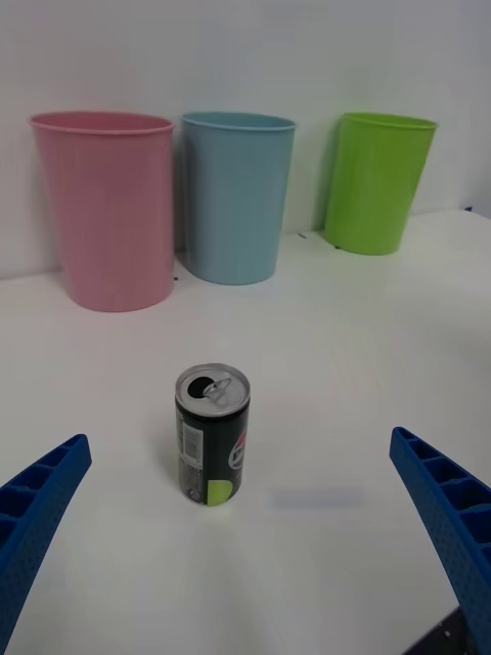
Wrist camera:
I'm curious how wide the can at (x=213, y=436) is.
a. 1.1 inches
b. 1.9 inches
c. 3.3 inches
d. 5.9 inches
b
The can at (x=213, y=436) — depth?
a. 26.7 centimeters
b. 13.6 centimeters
a
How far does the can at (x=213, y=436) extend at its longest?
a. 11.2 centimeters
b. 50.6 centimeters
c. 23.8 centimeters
a
